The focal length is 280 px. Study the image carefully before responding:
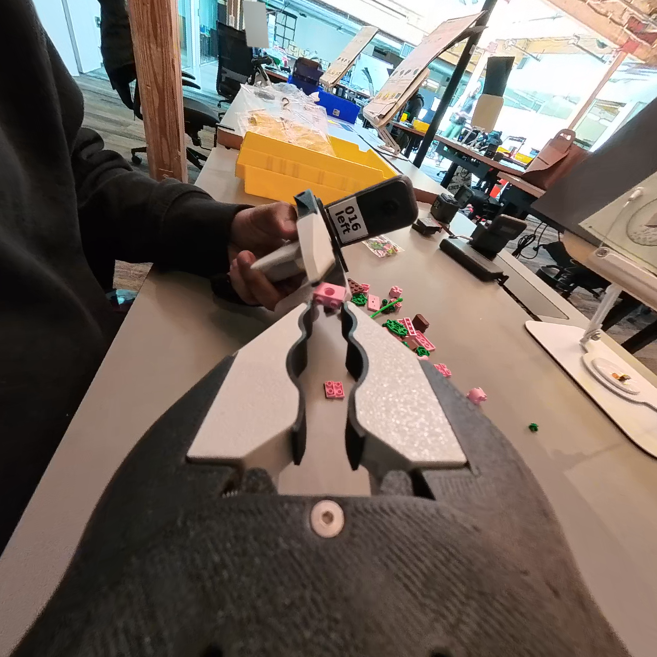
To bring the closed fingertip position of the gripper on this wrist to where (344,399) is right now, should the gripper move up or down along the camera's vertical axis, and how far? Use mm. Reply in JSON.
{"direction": "down", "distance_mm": 78}

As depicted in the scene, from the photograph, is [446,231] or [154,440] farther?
[446,231]

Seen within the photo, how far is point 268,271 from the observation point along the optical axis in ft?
0.78

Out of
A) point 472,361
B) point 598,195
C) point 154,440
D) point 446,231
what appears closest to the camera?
point 154,440

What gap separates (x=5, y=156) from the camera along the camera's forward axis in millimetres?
161

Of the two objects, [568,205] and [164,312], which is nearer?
[164,312]

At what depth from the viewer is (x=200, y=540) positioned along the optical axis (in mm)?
47

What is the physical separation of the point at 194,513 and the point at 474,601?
0.156ft

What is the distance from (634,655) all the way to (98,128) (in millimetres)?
3766

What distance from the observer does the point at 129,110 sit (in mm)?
3089

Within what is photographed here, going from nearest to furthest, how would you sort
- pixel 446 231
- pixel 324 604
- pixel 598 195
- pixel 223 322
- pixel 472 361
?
pixel 324 604
pixel 223 322
pixel 472 361
pixel 598 195
pixel 446 231

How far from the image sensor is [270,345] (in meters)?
0.10

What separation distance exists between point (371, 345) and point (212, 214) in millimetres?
248

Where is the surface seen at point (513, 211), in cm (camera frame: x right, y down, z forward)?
(155.1, -98.4, 231.5)

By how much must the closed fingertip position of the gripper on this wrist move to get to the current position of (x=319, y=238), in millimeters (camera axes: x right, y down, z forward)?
(-6, -40, 15)

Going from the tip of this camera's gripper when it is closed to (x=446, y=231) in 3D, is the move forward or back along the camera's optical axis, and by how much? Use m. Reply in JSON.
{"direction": "forward", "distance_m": 0.556}

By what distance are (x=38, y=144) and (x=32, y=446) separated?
0.668ft

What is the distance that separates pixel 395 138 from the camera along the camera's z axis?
152.31 inches

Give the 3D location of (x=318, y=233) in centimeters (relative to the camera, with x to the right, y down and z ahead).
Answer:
(-0.6, -5.9, 17.1)

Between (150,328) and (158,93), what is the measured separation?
1.86 metres

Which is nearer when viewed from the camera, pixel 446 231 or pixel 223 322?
pixel 223 322

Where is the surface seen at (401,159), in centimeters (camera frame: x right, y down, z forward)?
(31.5, -73.1, 119.5)

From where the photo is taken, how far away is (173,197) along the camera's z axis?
28.1 cm

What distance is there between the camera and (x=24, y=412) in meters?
0.15

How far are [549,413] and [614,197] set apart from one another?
0.29m

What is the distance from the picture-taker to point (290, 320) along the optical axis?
0.11 m

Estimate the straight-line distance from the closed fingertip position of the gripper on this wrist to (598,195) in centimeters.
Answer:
44.9
